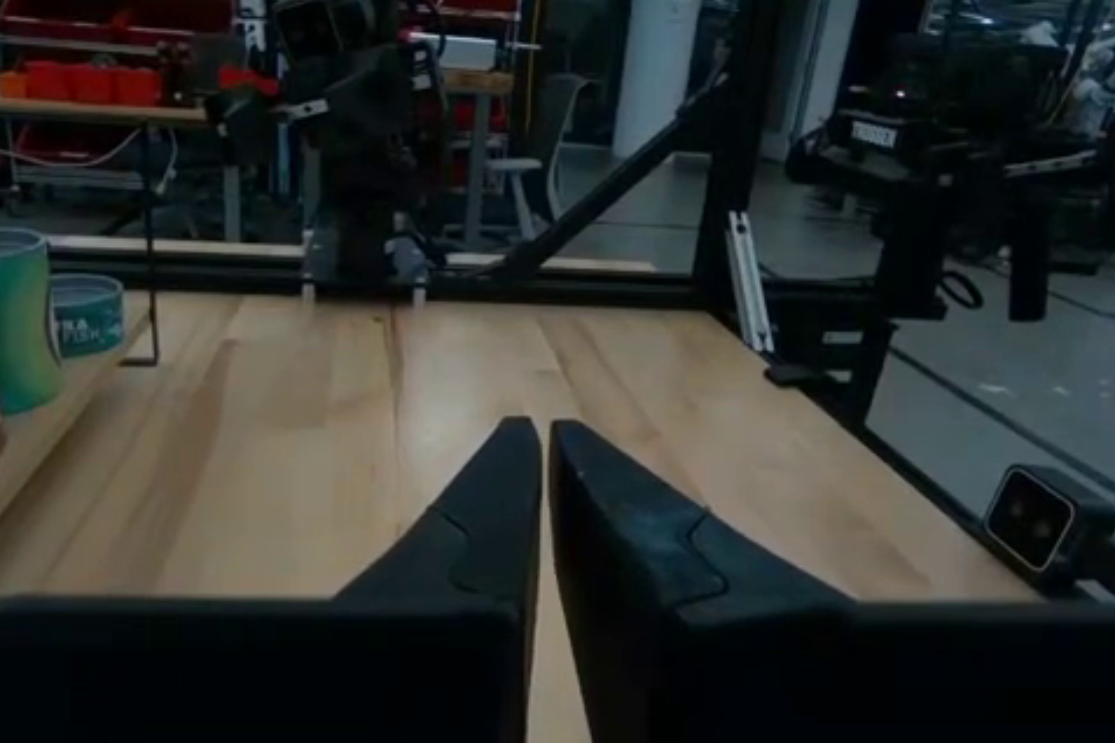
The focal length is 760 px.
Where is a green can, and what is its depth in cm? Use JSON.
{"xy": [10, 255], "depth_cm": 37.9}
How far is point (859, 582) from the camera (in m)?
0.399
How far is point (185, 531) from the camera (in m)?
0.388
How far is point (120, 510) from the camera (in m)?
0.400
